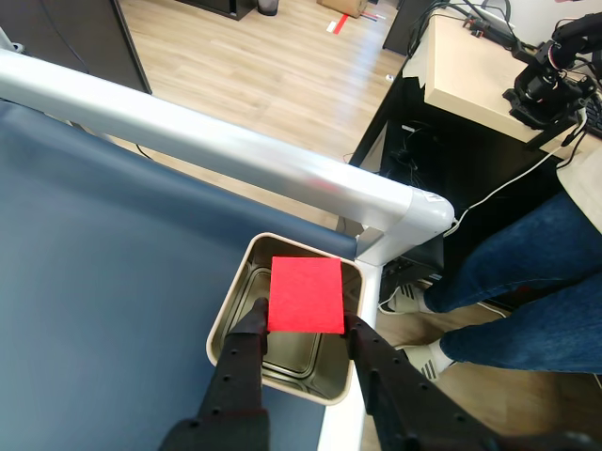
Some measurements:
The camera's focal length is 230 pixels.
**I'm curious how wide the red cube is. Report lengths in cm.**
To grasp the red cube, the gripper must open about 4 centimetres.

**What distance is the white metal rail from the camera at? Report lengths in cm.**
The distance between the lens and the white metal rail is 17 centimetres.

